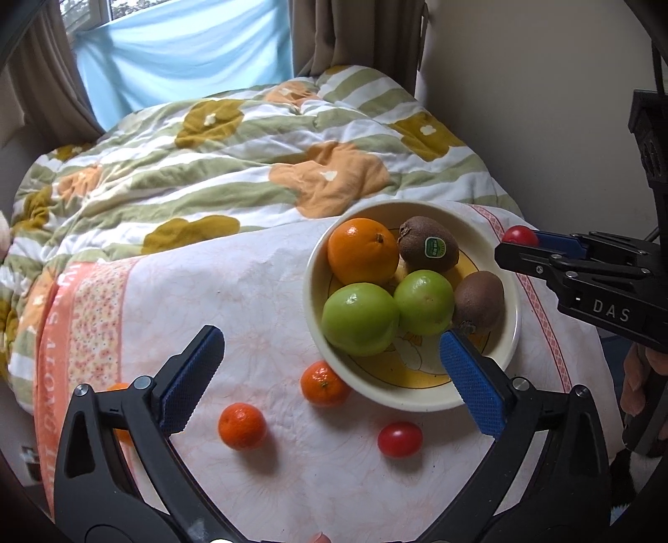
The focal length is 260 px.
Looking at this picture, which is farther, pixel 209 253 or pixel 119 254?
pixel 119 254

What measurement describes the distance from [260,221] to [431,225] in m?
0.373

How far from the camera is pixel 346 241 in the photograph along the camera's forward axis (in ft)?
0.653

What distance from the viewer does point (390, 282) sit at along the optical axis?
0.230 meters

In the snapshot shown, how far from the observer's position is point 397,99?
0.773 meters

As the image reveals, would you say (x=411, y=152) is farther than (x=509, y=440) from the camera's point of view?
Yes

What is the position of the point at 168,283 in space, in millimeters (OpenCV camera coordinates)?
(-175, 30, 230)

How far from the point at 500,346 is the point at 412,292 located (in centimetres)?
10.4

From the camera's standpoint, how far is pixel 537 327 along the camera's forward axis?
8.27 inches

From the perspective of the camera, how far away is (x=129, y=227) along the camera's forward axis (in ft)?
1.671

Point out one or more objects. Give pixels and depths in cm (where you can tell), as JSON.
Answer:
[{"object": "pale floral cloth", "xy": [251, 284], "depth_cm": 23.4}, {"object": "flowered quilt", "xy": [234, 167], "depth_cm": 59.8}, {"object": "mandarin", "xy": [119, 389]}]

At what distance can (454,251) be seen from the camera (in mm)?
218

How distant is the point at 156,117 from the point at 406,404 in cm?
112.9

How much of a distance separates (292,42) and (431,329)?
3.948 ft

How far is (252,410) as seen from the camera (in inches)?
5.98

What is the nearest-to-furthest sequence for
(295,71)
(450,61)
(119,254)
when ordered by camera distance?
(119,254) < (450,61) < (295,71)

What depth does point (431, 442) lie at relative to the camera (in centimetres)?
15.7

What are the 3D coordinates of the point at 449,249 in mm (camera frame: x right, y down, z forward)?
(103, -5, 213)
